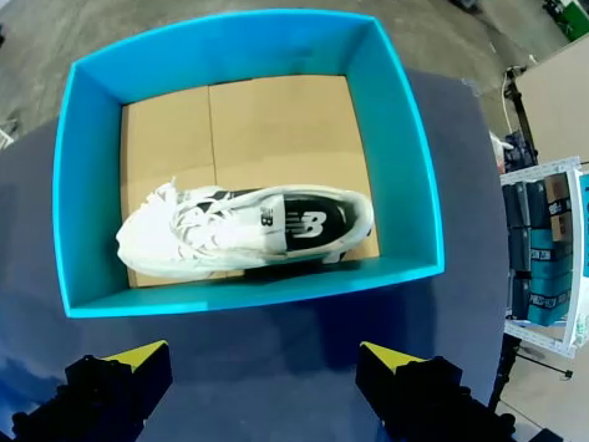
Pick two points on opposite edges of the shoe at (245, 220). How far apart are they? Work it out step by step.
Real size ≈ 7.2 cm
Opposite edges: (244, 268), (246, 191)
Apparent size = √((246 − 244)² + (268 − 191)²) = 77 px
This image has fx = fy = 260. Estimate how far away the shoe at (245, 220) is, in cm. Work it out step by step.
Depth = focal length × real size / apparent size = 260 × 7.2 / 77 = 24.3 cm
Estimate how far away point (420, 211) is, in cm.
23.0
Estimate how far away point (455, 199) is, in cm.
34.5
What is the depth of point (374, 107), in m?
0.277
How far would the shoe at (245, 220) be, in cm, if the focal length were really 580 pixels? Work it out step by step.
Depth = focal length × real size / apparent size = 580 × 7.2 / 77 = 54.2 cm
